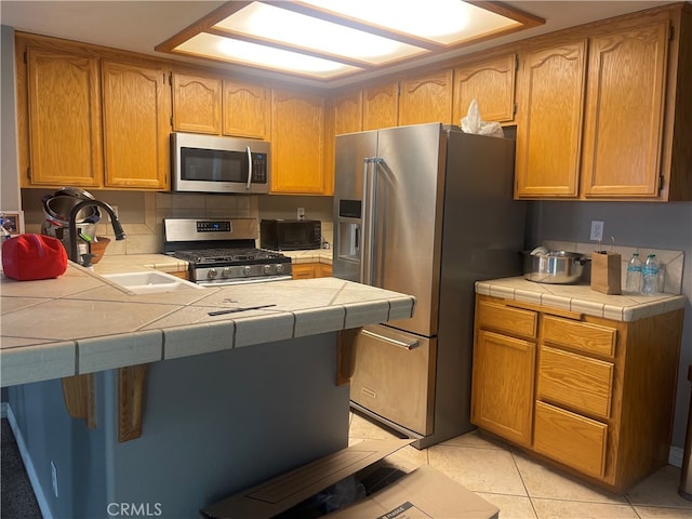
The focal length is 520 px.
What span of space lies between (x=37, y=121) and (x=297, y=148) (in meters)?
1.80

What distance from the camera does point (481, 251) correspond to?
298 cm

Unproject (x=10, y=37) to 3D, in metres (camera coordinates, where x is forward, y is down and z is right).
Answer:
(2.89, -1.23, -1.86)

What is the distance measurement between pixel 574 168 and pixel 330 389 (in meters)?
1.90

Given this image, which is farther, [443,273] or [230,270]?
[230,270]

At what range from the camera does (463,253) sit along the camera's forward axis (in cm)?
290

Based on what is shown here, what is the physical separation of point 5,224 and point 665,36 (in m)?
3.44

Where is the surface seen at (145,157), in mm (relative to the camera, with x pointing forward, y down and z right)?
(3506, -686, -1346)

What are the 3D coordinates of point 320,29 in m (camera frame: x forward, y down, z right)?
(2.69, -1.18, -0.13)

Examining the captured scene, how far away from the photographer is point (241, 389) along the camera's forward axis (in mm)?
1376

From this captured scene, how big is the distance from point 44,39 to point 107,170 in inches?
32.0

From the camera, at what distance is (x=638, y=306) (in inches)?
91.8

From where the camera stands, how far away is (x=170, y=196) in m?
3.95

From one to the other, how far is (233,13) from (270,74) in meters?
1.36

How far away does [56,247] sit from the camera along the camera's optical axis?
67.7 inches

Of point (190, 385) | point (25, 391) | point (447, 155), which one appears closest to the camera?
point (190, 385)

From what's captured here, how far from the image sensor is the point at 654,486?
8.32 feet

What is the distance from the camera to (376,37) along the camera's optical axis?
2.81 m

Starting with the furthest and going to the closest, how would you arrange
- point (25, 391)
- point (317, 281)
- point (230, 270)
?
point (230, 270)
point (25, 391)
point (317, 281)

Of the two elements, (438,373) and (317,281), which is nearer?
(317,281)

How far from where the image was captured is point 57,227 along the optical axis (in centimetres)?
296

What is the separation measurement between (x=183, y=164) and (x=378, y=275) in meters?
1.59
